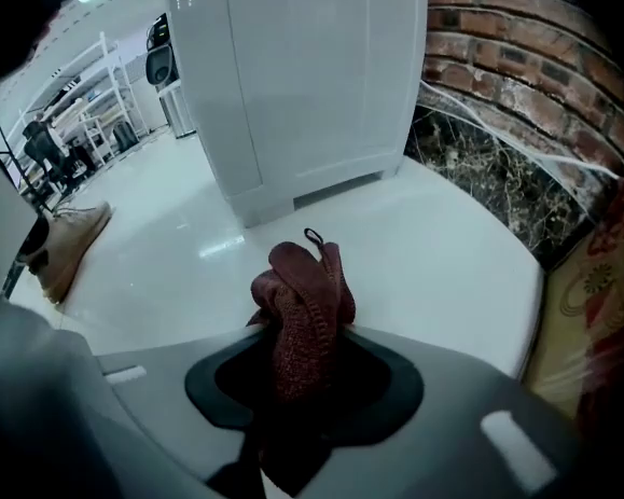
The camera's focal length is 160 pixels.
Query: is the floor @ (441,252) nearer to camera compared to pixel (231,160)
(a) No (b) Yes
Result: (a)
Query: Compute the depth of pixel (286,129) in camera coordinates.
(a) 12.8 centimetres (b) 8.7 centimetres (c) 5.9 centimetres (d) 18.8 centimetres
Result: (a)
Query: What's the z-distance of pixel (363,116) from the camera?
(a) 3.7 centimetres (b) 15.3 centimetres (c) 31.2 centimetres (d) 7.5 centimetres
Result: (b)
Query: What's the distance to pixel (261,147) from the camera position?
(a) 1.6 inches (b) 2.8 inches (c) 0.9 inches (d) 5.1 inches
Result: (d)
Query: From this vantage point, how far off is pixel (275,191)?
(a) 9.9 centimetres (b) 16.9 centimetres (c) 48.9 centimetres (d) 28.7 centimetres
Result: (b)
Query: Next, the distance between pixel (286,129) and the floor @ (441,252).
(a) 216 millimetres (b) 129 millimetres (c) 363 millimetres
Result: (a)
